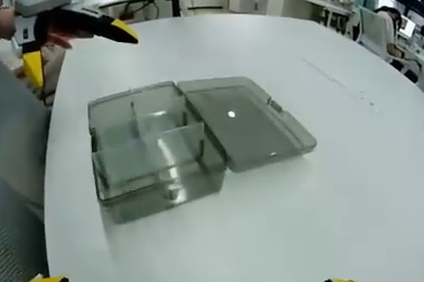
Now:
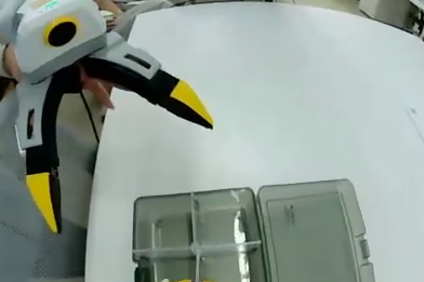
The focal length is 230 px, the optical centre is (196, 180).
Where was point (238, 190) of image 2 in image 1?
[164, 84]
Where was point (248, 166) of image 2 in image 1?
hidden
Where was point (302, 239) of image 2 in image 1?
[221, 106]
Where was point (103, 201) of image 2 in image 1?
[60, 135]
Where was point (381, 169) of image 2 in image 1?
[279, 81]
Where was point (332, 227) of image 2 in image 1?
[243, 99]
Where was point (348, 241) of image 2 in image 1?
[261, 105]
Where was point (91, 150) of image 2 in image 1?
[47, 113]
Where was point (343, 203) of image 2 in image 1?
[247, 88]
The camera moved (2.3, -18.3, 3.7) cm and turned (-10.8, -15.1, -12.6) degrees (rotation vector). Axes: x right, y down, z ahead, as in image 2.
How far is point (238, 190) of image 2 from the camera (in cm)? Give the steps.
In image 1: (164, 84)
Lens distortion: too large to triangulate
Depth by eye ≈ 21.2 cm
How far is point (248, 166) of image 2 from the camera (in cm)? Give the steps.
In image 1: hidden, so can't triangulate
Depth by eye ≈ 27.2 cm
